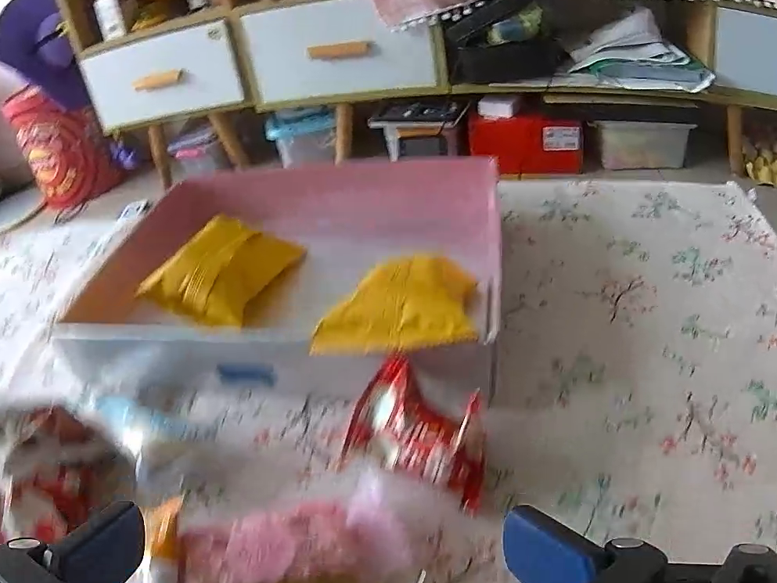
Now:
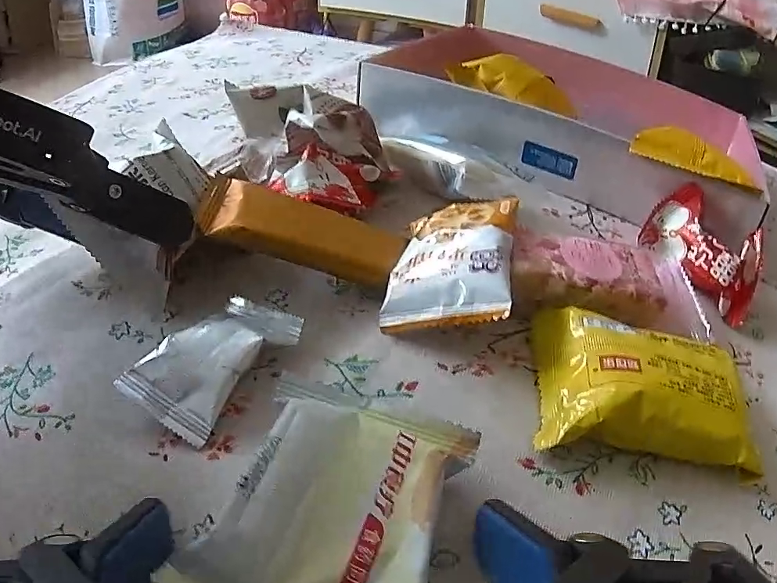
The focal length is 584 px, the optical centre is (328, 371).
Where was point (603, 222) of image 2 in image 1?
[321, 422]
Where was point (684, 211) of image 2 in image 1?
[390, 396]
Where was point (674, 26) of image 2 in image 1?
[445, 16]
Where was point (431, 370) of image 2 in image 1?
out of view
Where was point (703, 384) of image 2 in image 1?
out of view
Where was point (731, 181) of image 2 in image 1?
[436, 342]
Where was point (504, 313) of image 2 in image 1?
out of view
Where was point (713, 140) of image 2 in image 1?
[468, 199]
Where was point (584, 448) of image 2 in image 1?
out of view
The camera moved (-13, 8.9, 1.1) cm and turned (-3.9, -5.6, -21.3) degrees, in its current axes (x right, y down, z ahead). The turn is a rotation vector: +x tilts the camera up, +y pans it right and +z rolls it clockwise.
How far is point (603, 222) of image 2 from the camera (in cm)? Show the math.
In image 1: (321, 422)
Lens distortion: too large to triangulate
Depth by eye: about 28.1 cm
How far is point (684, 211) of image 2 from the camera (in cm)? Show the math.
In image 1: (390, 396)
Lens distortion: too large to triangulate
Depth by eye: about 24.5 cm
